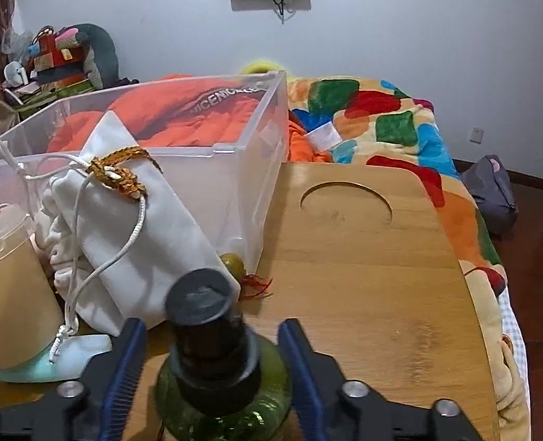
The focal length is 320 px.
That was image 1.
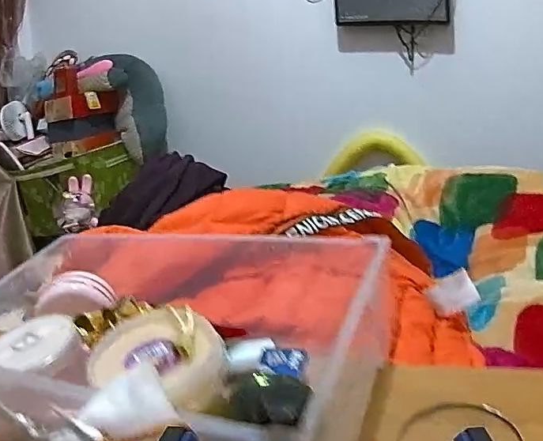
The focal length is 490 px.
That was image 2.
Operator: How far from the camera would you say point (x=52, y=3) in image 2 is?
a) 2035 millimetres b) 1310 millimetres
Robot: a
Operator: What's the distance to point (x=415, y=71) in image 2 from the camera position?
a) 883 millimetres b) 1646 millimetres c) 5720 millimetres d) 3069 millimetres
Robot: b
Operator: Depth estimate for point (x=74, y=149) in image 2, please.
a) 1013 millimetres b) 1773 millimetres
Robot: b
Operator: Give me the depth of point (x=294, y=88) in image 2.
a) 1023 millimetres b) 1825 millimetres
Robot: b
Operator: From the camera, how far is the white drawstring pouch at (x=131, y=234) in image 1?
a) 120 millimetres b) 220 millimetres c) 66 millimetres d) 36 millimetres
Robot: a
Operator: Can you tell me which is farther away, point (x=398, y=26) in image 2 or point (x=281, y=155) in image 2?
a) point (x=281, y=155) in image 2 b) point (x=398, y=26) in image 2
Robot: a
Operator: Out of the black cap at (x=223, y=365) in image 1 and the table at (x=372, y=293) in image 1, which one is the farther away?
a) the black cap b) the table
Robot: b
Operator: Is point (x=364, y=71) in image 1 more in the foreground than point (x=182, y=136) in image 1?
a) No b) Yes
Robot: a
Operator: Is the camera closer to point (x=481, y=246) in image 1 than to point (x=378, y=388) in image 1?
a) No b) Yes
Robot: a
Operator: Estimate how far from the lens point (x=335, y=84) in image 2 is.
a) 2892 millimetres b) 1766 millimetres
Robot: b
